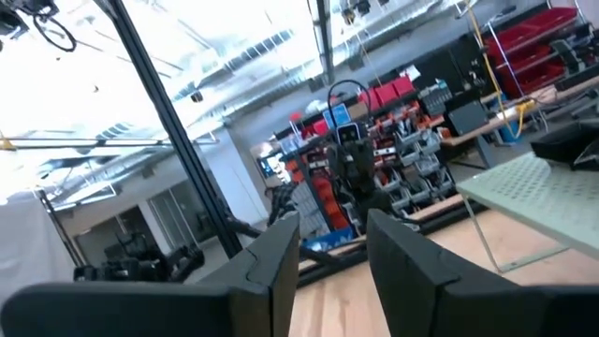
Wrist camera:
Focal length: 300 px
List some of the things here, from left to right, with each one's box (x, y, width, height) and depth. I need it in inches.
- blue bin: [302, 227, 52, 25]; 98.9 in
- red storage bin: [358, 89, 23, 21]; 86.0 in
- red storage bin: [375, 82, 23, 24]; 85.4 in
- red storage bin: [391, 76, 24, 21]; 85.0 in
- black device: [444, 89, 45, 47]; 81.8 in
- perforated metal platform: [457, 153, 142, 105]; 10.9 in
- red storage bin: [499, 45, 53, 31]; 145.9 in
- red storage bin: [519, 63, 46, 32]; 143.5 in
- red storage bin: [524, 7, 53, 27]; 145.9 in
- black device: [555, 63, 44, 29]; 77.6 in

